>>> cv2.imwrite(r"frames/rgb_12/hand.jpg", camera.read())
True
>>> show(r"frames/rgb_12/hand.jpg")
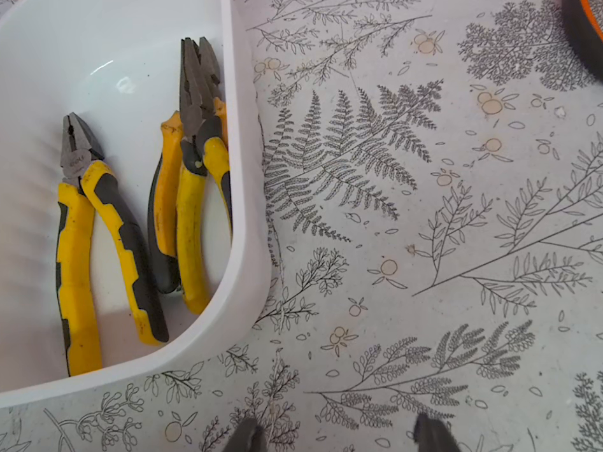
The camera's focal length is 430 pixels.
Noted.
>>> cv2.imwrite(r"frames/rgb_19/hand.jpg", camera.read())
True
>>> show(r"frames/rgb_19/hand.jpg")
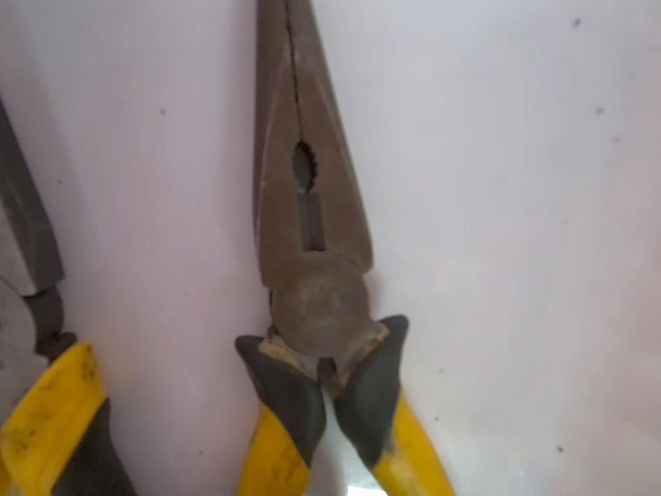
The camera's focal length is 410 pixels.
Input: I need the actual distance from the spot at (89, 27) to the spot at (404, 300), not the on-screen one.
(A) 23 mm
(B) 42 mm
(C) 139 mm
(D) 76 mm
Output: (D)
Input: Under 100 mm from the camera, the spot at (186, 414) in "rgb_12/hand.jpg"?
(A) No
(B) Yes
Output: (A)
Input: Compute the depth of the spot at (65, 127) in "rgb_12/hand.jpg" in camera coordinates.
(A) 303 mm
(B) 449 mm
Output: (A)
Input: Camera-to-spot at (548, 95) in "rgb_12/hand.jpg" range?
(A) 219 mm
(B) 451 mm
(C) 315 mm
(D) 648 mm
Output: (A)
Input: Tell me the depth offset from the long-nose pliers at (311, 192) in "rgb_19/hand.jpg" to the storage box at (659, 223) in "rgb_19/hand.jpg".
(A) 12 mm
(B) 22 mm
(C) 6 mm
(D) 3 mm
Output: (B)
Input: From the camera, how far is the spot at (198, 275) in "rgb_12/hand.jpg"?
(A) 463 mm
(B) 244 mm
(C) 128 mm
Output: (B)
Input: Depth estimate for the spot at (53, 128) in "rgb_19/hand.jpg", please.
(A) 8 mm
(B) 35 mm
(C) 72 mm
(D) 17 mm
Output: (C)
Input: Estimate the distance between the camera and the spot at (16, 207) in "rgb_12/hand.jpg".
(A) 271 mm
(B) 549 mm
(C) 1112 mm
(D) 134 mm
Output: (A)
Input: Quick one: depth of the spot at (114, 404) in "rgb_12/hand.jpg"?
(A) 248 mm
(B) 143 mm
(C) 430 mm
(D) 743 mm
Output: (A)
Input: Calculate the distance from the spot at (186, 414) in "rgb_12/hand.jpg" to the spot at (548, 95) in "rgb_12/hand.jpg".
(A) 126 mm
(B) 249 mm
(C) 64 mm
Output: (B)
